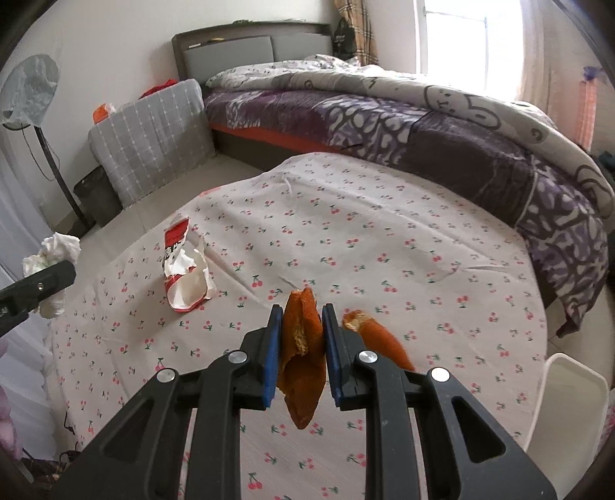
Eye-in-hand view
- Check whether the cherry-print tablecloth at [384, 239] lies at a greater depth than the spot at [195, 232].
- no
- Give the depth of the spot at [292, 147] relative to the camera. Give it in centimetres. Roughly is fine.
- Approximately 71 centimetres.
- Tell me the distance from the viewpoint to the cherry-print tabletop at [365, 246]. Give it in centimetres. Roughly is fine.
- About 29 centimetres from the camera.
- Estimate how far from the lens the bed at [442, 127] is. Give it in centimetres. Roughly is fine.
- I'd say 38 centimetres.
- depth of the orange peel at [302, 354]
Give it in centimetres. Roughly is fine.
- Around 9 centimetres.
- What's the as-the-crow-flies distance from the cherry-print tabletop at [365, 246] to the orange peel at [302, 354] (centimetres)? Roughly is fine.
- The distance is about 22 centimetres.
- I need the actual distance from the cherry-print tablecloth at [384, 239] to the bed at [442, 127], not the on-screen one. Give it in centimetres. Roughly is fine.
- It's about 32 centimetres.
